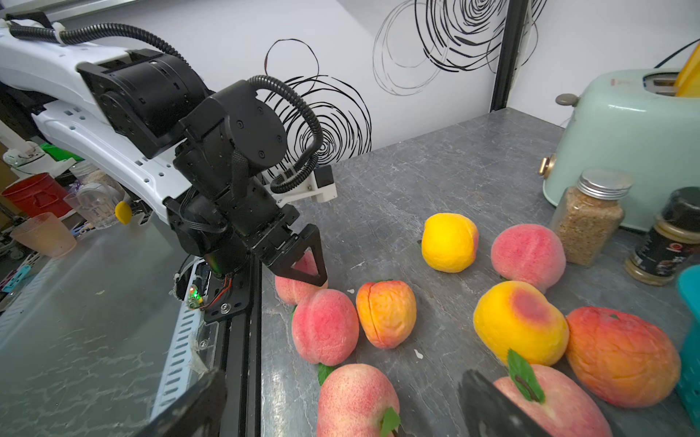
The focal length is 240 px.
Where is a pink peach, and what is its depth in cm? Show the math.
Pixel: (324, 322)
Edge pixels: (292, 327), (358, 327)
Size in pixels = 358 - 292 = 66 px
True size ≈ 7.4 cm
Distance from the camera = focal length × true size / size in pixels = 240 × 7.4 / 66 = 26.9 cm
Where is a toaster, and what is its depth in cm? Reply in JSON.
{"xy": [603, 141], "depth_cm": 30.2}
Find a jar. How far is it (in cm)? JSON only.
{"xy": [589, 214], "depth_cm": 27.7}
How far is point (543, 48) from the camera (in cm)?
59.8
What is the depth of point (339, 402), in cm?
20.1
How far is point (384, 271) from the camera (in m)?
0.374
